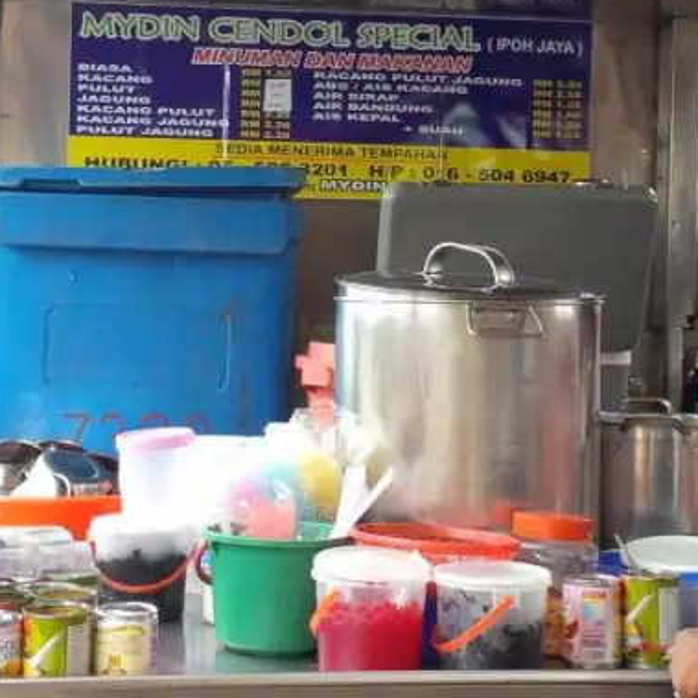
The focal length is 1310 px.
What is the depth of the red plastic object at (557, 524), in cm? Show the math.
Opposite edges: (511, 524), (593, 529)
True span ≈ 11.5 cm
Span in the image = √((593 - 511)² + (529 - 524)²) = 82 px
Depth = focal length × true span / span in the image = 1310 × 11.5 / 82 = 183.7 cm
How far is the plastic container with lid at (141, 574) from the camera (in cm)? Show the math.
Opposite edges: (161, 517), (161, 621)
True span ≈ 15.0 cm
Span in the image = 621 - 517 = 104 px
Depth = focal length × true span / span in the image = 1310 × 15.0 / 104 = 188.9 cm
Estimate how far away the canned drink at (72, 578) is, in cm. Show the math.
Opposite edges: (41, 573), (99, 582)
True span ≈ 8.1 cm
Span in the image = √((99 - 41)² + (582 - 573)²) = 59 px
Depth = focal length × true span / span in the image = 1310 × 8.1 / 59 = 179.8 cm
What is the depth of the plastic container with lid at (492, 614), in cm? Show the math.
Opposite edges: (435, 614), (546, 614)
True span ≈ 13.9 cm
Span in the image = 546 - 435 = 111 px
Depth = focal length × true span / span in the image = 1310 × 13.9 / 111 = 164.0 cm
